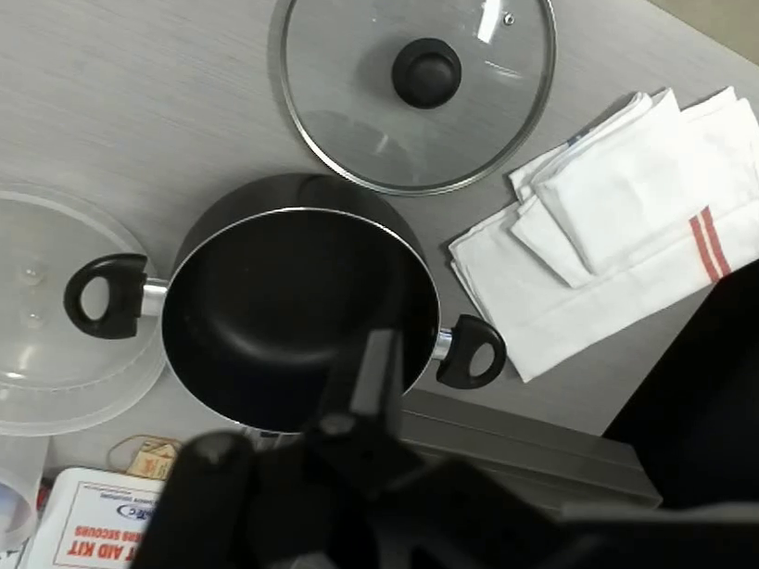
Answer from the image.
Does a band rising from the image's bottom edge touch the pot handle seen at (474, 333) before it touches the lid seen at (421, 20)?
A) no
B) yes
B)
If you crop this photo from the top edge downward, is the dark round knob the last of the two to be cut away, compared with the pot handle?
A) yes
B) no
B)
